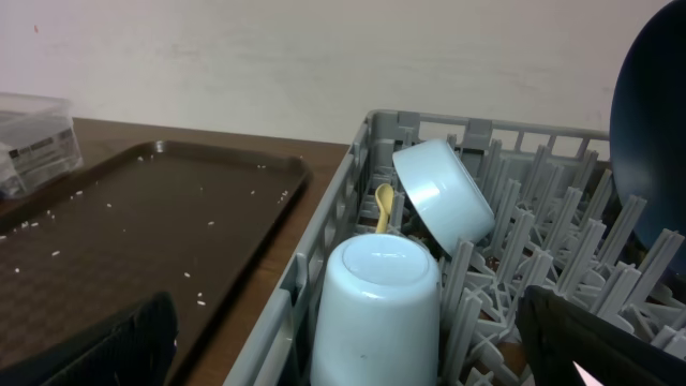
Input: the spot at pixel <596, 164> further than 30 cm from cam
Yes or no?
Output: yes
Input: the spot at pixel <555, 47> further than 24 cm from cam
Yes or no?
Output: yes
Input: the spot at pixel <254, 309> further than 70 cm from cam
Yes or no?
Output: no
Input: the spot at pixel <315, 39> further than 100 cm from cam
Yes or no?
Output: no
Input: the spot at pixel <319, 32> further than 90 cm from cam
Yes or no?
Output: no
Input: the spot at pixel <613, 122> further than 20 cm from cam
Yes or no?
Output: yes
